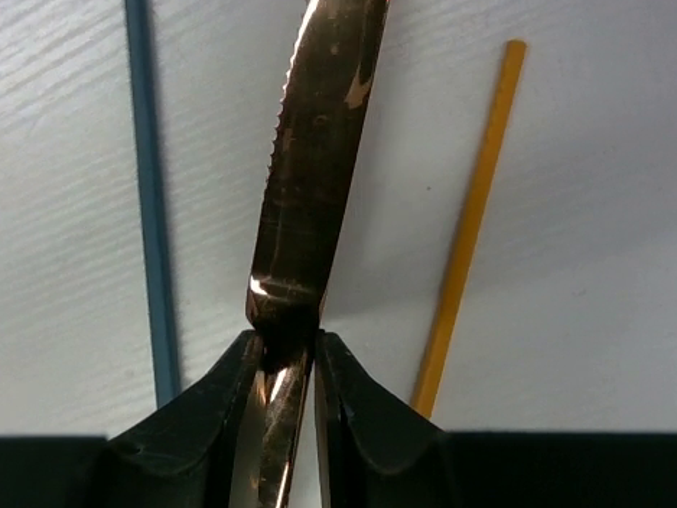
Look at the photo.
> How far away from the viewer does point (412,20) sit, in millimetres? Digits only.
133
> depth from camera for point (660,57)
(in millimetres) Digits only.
138
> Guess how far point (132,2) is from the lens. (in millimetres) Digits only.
129
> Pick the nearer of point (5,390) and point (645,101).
point (645,101)
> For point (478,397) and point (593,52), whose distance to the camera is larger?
point (478,397)
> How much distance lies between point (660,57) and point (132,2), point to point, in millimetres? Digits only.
123
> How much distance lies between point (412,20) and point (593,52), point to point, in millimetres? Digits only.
43
